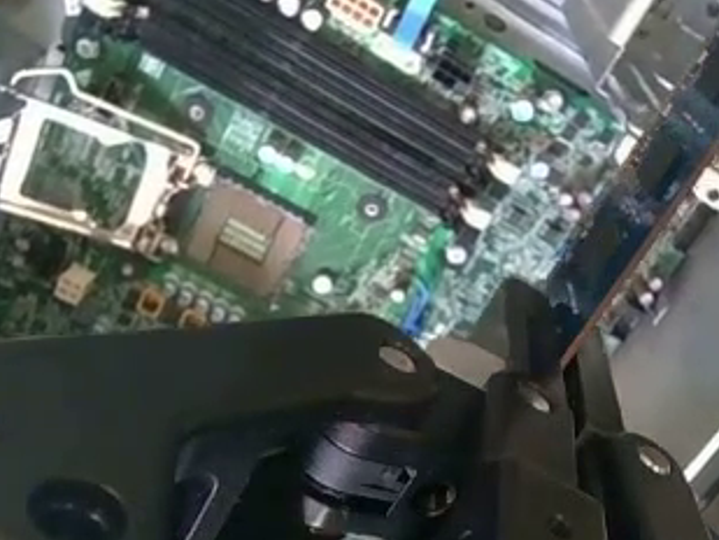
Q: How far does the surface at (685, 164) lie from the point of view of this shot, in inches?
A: It's 5.2 inches away.
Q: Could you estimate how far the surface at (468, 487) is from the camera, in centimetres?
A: Estimated at 9.6 centimetres.
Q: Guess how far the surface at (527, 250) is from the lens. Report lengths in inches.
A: I'd estimate 14.7 inches.
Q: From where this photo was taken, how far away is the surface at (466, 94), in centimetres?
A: About 35.2 centimetres from the camera.
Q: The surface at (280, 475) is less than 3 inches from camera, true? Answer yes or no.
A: no
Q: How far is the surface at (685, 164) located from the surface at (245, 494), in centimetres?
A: I'd say 7.8 centimetres.
